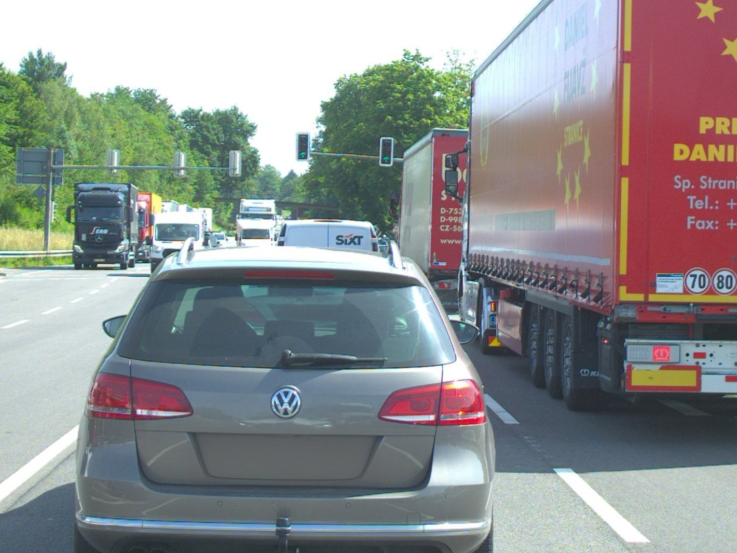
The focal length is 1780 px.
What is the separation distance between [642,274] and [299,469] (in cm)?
667

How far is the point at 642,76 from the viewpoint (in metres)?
12.9

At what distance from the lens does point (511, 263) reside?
2229 centimetres

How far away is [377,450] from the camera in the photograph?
6646mm

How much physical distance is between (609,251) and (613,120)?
1.03m

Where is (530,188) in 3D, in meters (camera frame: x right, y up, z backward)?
(1.85, 1.00, -20.25)

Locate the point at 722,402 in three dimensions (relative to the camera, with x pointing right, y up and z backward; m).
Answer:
(2.82, -0.99, -14.17)

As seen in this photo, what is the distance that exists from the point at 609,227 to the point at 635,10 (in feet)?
6.79

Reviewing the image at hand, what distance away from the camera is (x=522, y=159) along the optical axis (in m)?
21.1

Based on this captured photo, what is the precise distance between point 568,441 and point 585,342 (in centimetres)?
242

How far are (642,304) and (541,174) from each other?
6.12m

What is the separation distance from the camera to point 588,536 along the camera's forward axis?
9.31 meters

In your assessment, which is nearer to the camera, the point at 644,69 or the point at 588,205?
the point at 644,69

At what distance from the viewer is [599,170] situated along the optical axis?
1476cm

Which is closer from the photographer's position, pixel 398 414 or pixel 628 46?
pixel 398 414

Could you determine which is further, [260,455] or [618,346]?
[618,346]

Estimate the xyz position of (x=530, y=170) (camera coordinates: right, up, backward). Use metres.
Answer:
(1.85, 1.20, -20.29)

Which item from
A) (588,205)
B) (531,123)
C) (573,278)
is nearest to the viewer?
(588,205)

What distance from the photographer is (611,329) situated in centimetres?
1535

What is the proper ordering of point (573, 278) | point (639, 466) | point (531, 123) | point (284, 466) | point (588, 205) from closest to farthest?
point (284, 466), point (639, 466), point (588, 205), point (573, 278), point (531, 123)

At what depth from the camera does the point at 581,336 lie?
16239 mm

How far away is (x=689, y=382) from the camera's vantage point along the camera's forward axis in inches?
514

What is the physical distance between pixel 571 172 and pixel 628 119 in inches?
143
